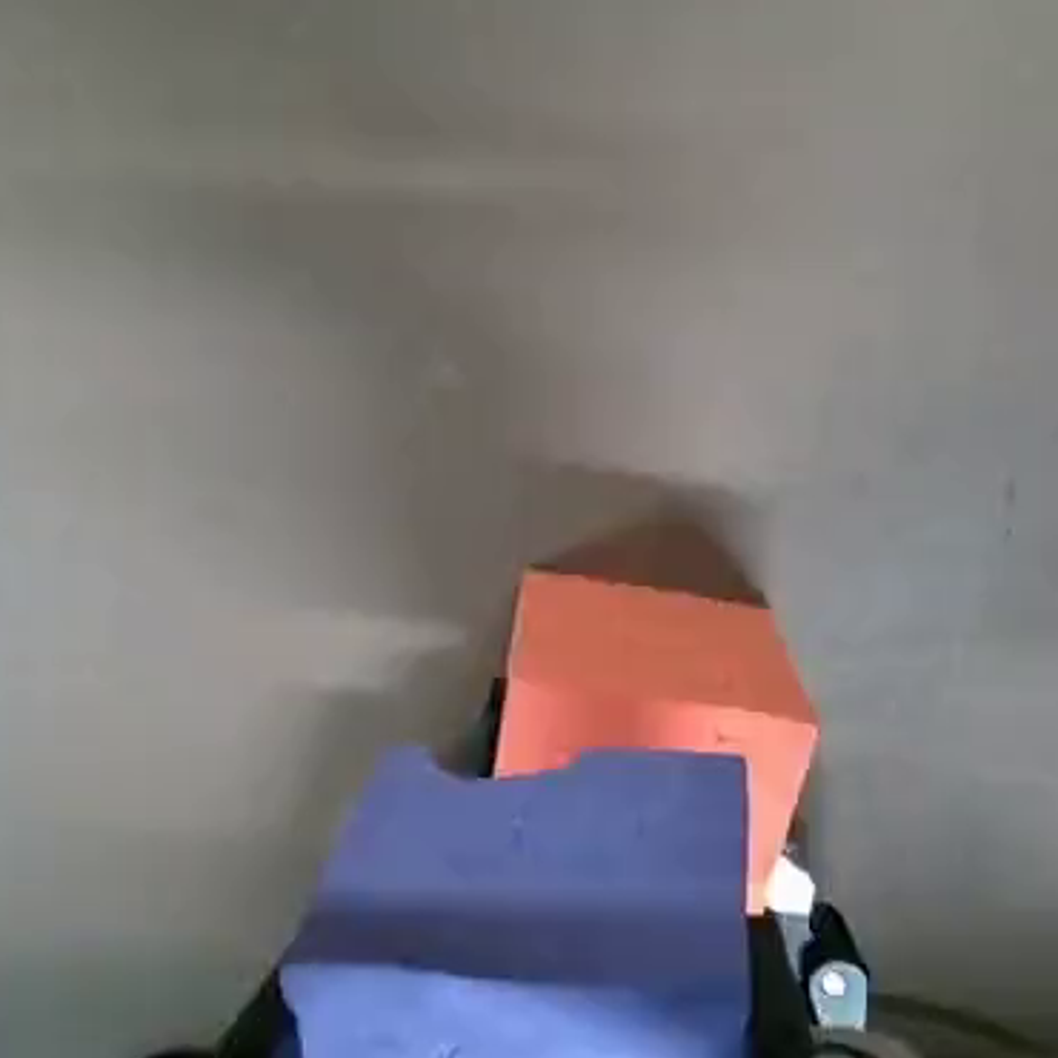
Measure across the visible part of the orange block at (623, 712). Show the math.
Physical span ≈ 5.6 cm
Opposite edges: (506, 673), (807, 773)
Apparent span = √((807 − 506)² + (773 − 673)²) = 317 px
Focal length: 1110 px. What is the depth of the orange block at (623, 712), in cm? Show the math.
Depth = focal length × physical span / apparent span = 1110 × 5.6 / 317 = 19.6 cm
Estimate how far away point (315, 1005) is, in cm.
12.6
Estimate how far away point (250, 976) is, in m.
0.298
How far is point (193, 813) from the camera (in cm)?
28.2
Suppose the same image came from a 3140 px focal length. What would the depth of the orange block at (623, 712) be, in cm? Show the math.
Depth = focal length × physical span / apparent span = 3140 × 5.6 / 317 = 55.5 cm
